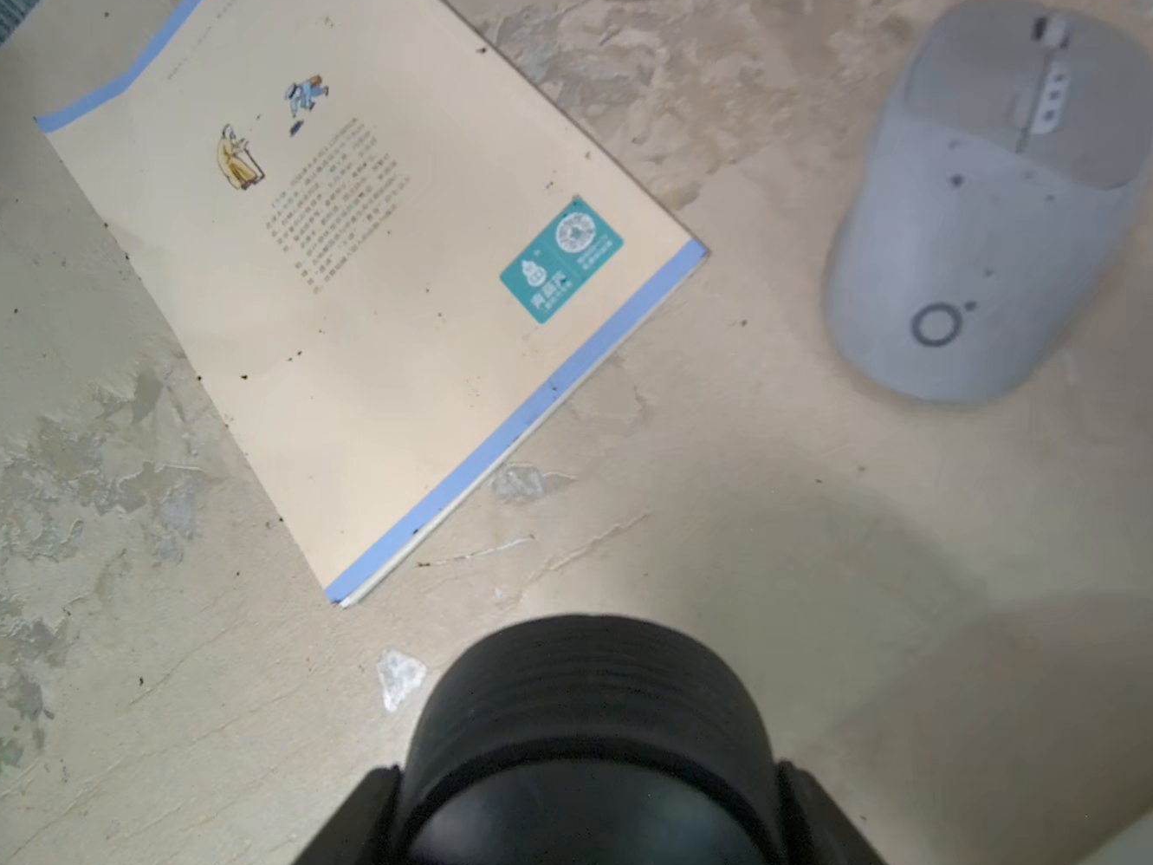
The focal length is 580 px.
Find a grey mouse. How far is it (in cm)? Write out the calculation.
Position in the image: (1012, 146)
Endpoints: (869, 159), (1115, 248)
Size in pixels = √((1115 − 869)² + (248 − 159)²) = 262 px
Physical size ≈ 6.2 cm
Depth = focal length × physical size / size in pixels = 580 × 6.2 / 262 = 13.7 cm
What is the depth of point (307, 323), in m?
0.218
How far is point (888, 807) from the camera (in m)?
0.154
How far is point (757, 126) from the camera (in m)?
0.197
